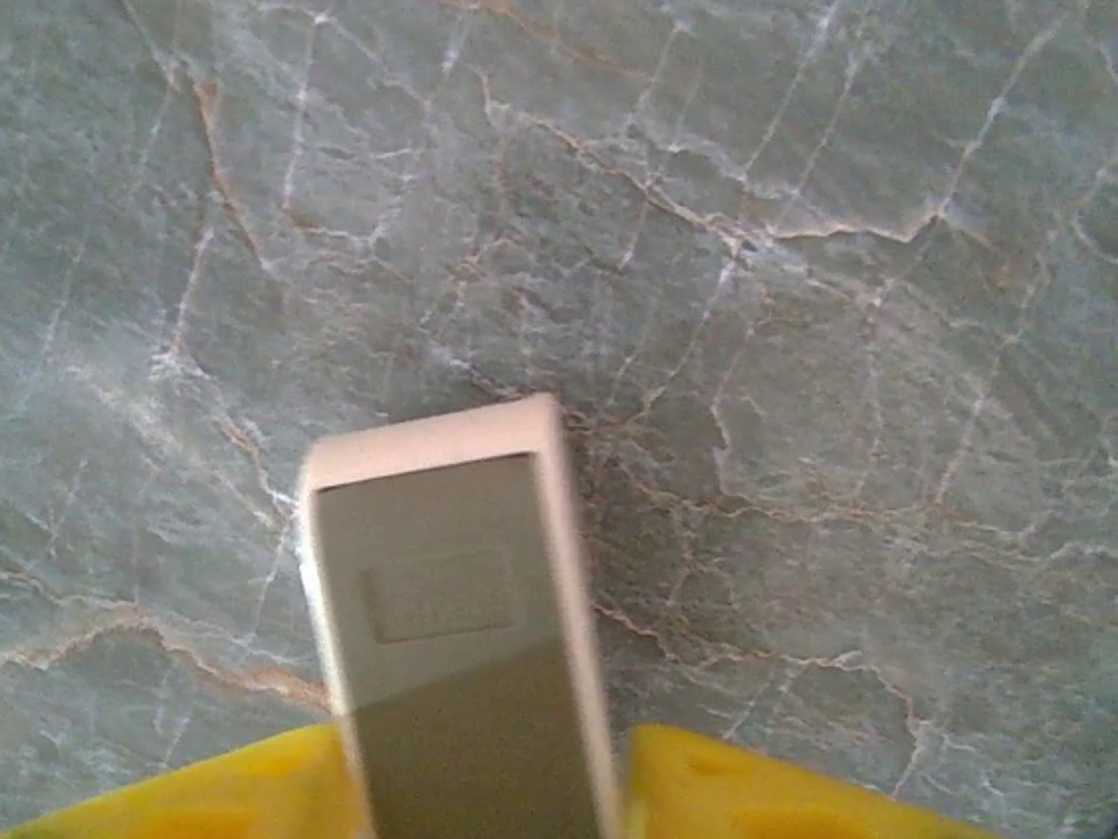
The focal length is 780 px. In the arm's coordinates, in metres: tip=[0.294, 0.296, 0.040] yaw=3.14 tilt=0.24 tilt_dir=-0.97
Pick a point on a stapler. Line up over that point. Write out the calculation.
Stapler: at (454, 596)
Spot straight below the gripper: (494, 761)
Offset right in the picture ≈ -0.003 m
Offset up in the picture ≈ 0.025 m
Picture right, in the arm's axes = (cos(yaw), sin(yaw)) = (cos(3.14), sin(3.14)) = (-1.000, 0.002)
Picture up, in the arm's axes = (-sin(yaw), cos(yaw)) = (-0.002, -1.000)
Move = offset right · picture right + offset up · picture up = -0.003 · (-1.000, 0.002) + 0.025 · (-0.002, -1.000) = (0.003, -0.025) m
Target = tip + move = (0.294, 0.296) + (0.003, -0.025) = (0.297, 0.271) m
Distance to move = √(0.003² + (-0.025)²) = 0.025 m
Already lined up (within 0.02 m)? 0.025 ≥ 0.02, so no
